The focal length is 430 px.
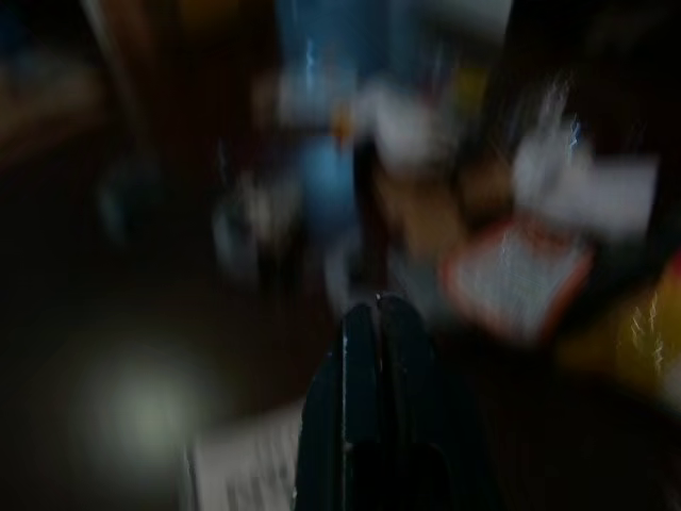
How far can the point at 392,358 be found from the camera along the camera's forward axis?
0.078m

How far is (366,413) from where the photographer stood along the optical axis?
0.228ft

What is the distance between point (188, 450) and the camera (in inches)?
6.91

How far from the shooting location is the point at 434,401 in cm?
6.9

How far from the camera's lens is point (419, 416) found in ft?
0.217

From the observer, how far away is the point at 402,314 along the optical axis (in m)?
0.090

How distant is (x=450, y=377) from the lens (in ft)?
0.248

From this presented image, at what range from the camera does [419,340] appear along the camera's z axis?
0.082 m

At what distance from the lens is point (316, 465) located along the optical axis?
0.064 metres
